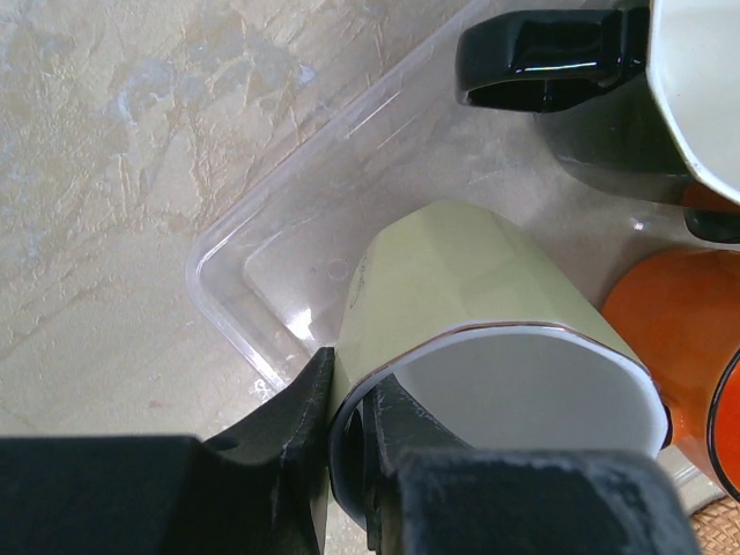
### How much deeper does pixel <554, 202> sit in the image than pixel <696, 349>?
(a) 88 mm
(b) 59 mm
b

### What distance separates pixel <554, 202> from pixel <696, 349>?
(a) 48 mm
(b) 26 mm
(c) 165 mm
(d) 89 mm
d

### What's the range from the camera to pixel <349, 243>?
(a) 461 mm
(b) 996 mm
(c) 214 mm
c

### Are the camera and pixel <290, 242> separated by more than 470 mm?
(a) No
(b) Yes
a

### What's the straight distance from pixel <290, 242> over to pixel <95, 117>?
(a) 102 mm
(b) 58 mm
a

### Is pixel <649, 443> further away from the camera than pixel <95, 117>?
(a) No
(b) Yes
a

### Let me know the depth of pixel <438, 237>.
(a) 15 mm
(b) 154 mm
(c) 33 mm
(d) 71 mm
b

